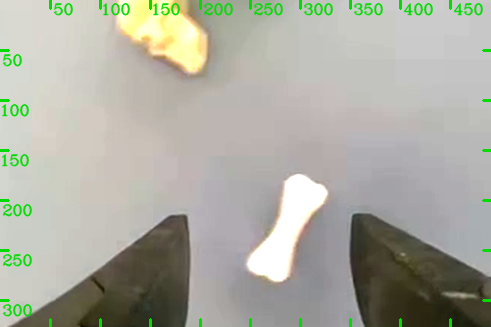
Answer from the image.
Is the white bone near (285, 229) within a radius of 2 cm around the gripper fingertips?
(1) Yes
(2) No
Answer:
(1)
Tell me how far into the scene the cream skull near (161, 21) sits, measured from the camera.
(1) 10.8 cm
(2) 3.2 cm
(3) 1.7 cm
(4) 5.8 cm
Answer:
(1)
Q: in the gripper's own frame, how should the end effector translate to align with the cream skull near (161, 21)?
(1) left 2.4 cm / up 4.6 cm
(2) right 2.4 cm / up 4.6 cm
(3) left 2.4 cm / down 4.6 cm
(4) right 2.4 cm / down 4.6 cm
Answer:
(1)
